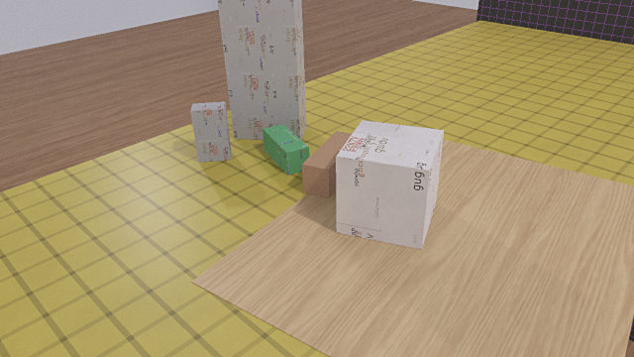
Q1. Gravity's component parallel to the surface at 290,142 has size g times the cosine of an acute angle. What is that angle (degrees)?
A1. 90°.

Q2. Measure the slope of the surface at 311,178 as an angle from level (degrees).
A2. 90°.

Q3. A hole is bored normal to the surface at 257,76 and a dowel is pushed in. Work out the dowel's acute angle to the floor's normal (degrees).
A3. 90°.

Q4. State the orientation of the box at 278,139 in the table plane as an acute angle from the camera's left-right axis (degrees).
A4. 63°.

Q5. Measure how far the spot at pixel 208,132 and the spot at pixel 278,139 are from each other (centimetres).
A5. 10 cm.

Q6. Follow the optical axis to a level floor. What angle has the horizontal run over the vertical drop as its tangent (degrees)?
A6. 60°.

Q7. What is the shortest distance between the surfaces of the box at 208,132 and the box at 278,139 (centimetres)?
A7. 5 cm.

